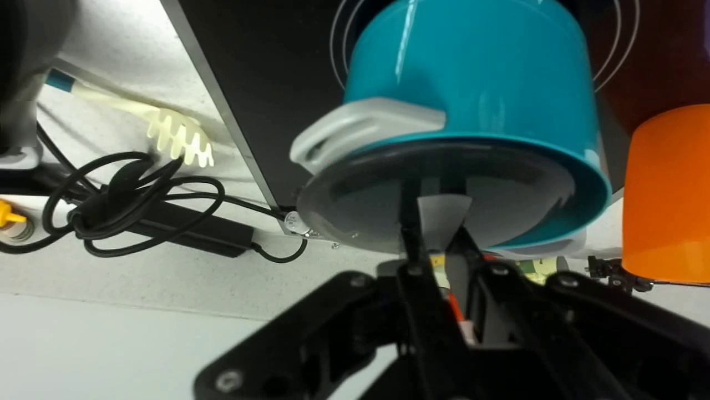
1. Depth estimate for the cup at 665,195, please. Answer in metres. No need to be exact. Leave out the unit.
0.20
2. Depth estimate for point 345,226, please. Answer in metres. No need to be exact. Leave out the unit.
0.18
3. Depth estimate for point 588,257, please. Answer in metres. No need to be exact. Leave out the unit.
0.45
4. Depth estimate for point 579,281, please. Answer in metres. No need to be exact. Leave out the unit.
0.12
